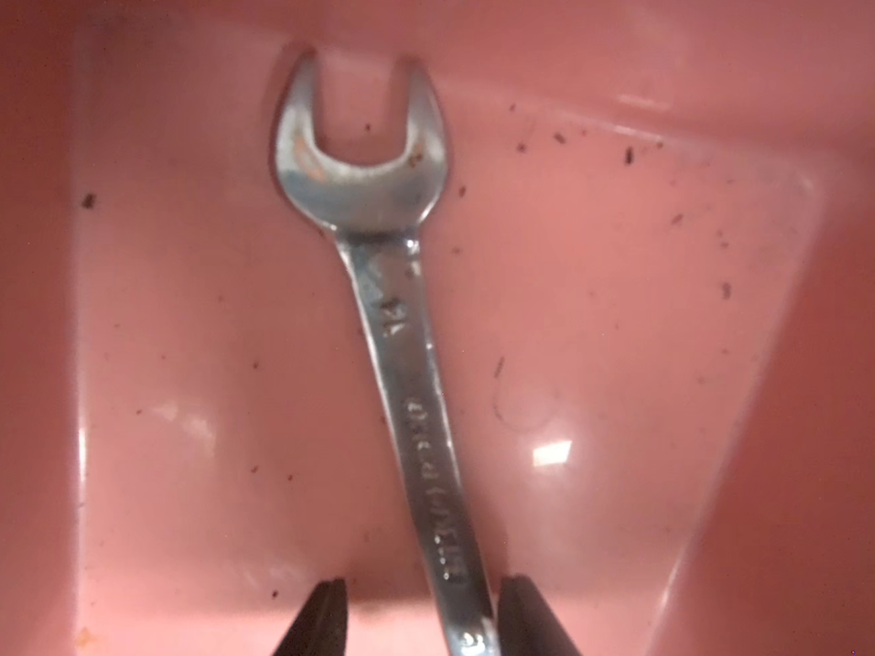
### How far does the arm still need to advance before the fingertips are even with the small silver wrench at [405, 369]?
0.010 m.

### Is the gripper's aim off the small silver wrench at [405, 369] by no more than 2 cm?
no

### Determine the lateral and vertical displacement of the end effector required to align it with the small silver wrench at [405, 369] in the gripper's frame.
Left by 0.005 m / up by 0.043 m.

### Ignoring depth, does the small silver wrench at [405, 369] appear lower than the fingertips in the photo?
No.

